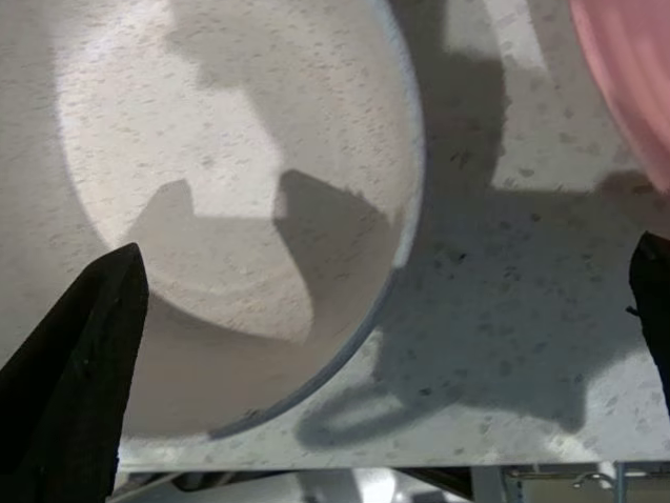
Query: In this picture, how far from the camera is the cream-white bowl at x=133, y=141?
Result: I'd estimate 184 mm.
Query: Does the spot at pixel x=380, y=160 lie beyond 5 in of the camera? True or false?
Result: true
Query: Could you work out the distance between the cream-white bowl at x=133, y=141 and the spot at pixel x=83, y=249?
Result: 32 mm
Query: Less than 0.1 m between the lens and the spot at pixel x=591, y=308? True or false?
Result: false
